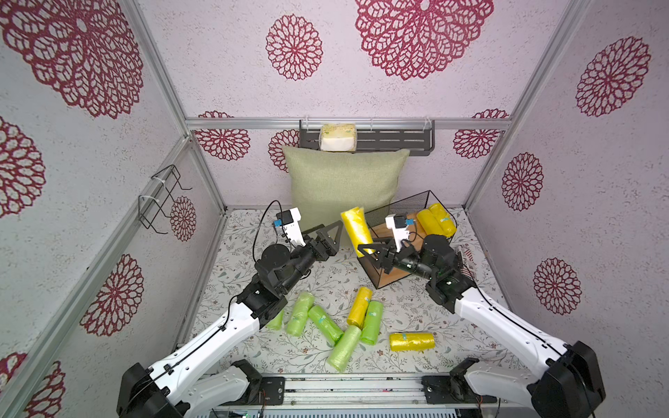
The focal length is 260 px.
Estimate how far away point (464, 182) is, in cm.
117.8
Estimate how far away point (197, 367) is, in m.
0.430
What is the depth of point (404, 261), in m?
0.639
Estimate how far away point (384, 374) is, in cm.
79.2
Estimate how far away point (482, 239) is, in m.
1.184
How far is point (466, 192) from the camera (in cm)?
122.6
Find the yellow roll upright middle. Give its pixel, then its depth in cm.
(362, 296), 90.9 cm
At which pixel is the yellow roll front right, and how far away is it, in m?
(402, 341), 0.809 m
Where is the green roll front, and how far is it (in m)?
(342, 353), 0.795 m
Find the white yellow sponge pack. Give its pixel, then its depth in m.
(333, 137), 0.921 m
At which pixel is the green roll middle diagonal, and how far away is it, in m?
(322, 320), 0.844 m
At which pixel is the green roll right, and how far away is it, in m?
(373, 316), 0.863 m
